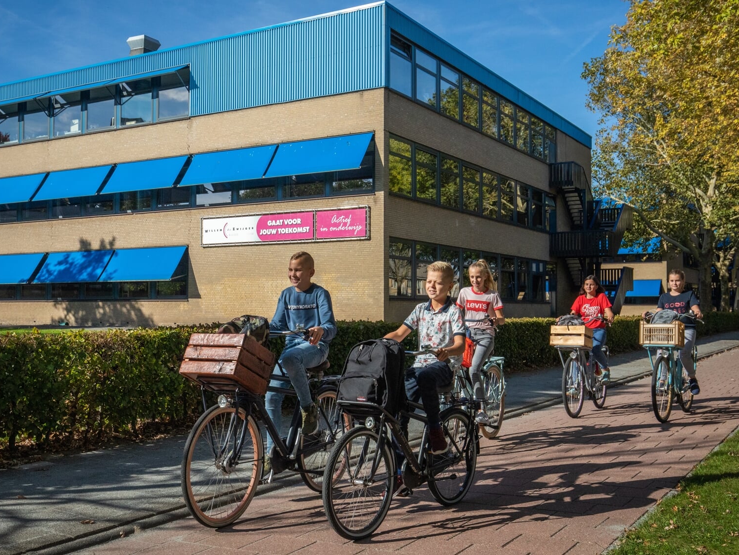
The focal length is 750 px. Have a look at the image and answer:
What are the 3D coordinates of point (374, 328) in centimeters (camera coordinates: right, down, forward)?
(8, 81, 1203)

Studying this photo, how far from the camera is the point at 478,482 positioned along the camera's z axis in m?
6.43

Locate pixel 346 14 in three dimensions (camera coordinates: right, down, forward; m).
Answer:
(-0.67, -7.78, 22.36)

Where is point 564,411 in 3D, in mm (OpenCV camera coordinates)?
(2821, 1934, 11009)

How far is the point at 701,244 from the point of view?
154 ft

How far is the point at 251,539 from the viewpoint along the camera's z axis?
476 cm

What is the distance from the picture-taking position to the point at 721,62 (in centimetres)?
1637

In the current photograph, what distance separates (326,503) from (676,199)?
40.7 metres

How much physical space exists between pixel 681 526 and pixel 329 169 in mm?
17645

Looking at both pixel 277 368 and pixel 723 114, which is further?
pixel 723 114

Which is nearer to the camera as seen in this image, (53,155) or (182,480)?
(182,480)

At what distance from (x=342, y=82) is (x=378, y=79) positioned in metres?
1.23

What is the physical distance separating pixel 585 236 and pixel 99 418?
28895mm

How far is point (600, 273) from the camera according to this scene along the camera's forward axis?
1411 inches

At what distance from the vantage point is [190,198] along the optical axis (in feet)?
82.3

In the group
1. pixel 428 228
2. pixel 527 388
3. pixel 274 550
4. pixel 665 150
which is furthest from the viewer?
pixel 665 150

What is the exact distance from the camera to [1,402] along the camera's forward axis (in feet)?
21.7

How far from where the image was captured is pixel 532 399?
39.4 ft

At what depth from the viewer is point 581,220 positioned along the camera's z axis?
36.6 m

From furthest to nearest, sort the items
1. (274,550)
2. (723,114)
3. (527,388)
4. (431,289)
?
(723,114), (527,388), (431,289), (274,550)

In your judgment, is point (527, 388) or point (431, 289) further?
point (527, 388)

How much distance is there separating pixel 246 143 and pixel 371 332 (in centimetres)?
1373

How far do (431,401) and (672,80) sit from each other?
60.3ft
